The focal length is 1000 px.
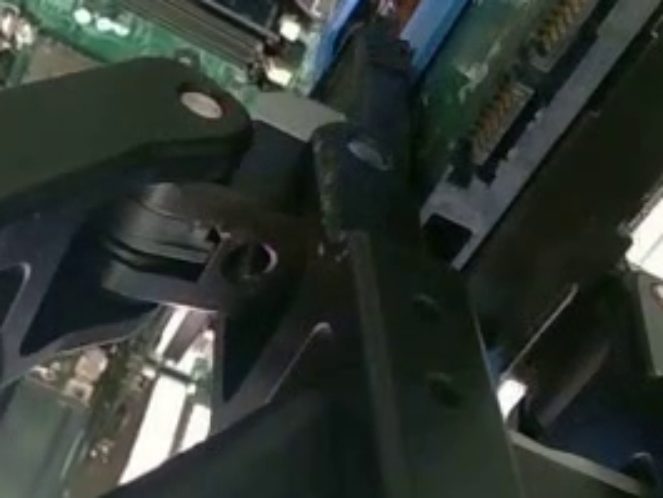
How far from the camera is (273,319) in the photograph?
0.107m

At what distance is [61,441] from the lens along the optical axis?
0.457m

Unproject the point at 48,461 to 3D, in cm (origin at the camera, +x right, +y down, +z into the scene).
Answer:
(-12.2, 9.2, 44.6)

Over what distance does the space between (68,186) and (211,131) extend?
0.068ft

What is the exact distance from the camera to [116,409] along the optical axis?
48.4 cm

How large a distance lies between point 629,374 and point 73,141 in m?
0.065

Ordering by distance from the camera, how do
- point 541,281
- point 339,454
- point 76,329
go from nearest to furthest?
point 339,454 < point 76,329 < point 541,281

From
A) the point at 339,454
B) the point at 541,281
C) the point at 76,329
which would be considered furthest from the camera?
the point at 541,281

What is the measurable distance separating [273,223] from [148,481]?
42 mm

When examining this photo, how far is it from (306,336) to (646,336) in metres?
0.043

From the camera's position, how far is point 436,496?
0.070 meters

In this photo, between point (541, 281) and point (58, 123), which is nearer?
point (58, 123)

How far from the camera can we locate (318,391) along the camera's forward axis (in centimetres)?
8.7

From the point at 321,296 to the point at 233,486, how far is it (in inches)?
1.05

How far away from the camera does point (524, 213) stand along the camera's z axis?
0.123 m

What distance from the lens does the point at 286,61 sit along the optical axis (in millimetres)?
395

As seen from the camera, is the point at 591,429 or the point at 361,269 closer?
the point at 361,269

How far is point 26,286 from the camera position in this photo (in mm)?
94

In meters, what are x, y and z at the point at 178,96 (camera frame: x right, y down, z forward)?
(-0.017, -0.017, 0.109)

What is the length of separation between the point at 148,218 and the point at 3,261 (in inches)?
0.70

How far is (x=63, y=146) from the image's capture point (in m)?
0.093

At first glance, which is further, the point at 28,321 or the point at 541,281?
the point at 541,281

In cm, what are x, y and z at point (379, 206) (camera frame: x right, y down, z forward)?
(0.5, -0.5, 10.9)
